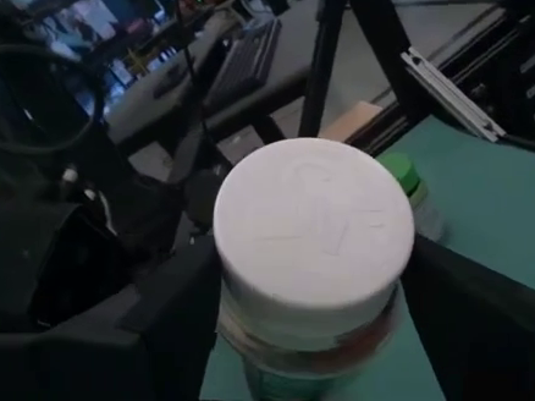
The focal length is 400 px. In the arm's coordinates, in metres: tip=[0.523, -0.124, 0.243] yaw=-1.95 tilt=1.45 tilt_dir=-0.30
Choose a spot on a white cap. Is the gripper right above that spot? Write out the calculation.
White cap: pixel (314, 217)
Going straight down, the gripper lands at: (312, 253)
Error right in the image ≈ 0.009 m
Error up in the image ≈ -0.008 m (measured parallel to the ground, though from here the point appears above the landing spot)
Image right, in the arm's axes = (cos(yaw), sin(yaw)) = (cos(-1.95), sin(-1.95)) = (-0.370, -0.929)
Image up, in the arm's axes = (-sin(yaw), cos(yaw)) = (0.929, -0.370)
Move = error right × image right + error up × image up = 0.009 × (-0.370, -0.929) + (-0.008) × (0.929, -0.370) = (-0.011, -0.005) m
Goal = tip + move = (0.523, -0.124) + (-0.011, -0.005) = (0.512, -0.129) m
Distance to move = √((-0.011)² + (-0.005)²) = 0.012 m
Lined up (within 0.02 m)? 0.012 < 0.02, so yes
